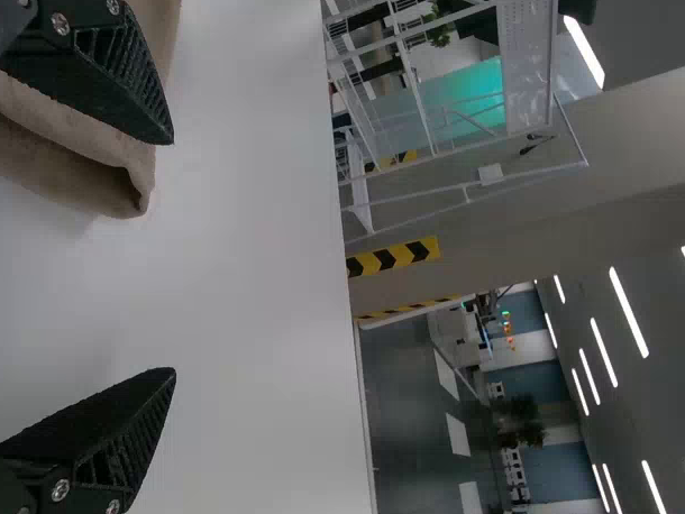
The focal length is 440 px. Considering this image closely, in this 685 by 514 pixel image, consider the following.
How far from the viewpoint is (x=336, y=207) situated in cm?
69.8

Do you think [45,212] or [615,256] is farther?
[615,256]

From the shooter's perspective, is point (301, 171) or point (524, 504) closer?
point (301, 171)

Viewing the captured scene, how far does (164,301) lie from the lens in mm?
286

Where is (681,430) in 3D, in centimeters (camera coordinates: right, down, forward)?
(396.4, 203.9, 507.9)

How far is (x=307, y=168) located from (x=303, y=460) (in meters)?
0.378

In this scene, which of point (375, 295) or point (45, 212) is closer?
point (45, 212)

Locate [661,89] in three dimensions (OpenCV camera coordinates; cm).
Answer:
(165.2, -87.2, 223.3)

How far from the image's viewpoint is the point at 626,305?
5.723 metres

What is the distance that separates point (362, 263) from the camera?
2.510 metres

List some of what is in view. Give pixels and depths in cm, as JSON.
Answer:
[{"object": "towel", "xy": [64, 144], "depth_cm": 21.1}]

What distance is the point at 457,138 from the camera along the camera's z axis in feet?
8.700

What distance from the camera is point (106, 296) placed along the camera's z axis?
24.2cm

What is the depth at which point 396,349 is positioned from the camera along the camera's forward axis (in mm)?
4429

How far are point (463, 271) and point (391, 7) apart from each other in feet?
4.943

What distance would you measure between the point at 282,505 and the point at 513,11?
164.5 cm

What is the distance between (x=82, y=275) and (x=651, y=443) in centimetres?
810.2

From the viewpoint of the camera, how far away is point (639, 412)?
648.5 cm
